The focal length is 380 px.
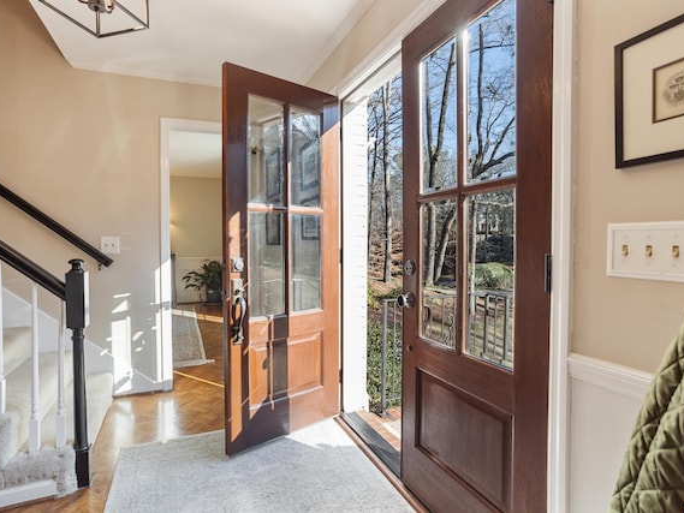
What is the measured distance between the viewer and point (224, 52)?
2666 mm

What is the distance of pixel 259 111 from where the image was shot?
7.04ft

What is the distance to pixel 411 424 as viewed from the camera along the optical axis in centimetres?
173

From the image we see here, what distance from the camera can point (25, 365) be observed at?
7.86ft

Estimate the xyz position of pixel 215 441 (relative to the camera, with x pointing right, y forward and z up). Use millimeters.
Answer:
(-745, 2219, -1091)

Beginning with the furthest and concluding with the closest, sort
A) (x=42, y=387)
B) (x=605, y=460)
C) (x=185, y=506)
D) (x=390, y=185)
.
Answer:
(x=390, y=185), (x=42, y=387), (x=185, y=506), (x=605, y=460)

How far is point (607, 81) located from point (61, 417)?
247cm

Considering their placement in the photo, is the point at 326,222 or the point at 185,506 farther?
the point at 326,222

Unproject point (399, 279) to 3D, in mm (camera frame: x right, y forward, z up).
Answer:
(679, 4498, -270)

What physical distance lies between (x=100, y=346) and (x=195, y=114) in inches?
77.5

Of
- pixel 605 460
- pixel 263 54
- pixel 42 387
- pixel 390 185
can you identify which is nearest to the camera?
pixel 605 460

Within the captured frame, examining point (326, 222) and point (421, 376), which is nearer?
point (421, 376)

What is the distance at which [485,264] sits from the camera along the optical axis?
4.52 ft

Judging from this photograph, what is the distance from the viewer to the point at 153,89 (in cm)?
295

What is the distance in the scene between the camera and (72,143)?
2.76 metres

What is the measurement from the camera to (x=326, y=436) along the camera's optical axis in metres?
2.27

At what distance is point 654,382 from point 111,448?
8.37ft

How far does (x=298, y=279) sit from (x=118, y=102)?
2018 millimetres

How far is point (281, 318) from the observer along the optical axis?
222 cm

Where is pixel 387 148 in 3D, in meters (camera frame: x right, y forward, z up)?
(0.52, 4.39, 1.25)

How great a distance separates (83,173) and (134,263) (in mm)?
755

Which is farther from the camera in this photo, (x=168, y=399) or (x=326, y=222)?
(x=168, y=399)

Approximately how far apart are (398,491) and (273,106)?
83.6 inches
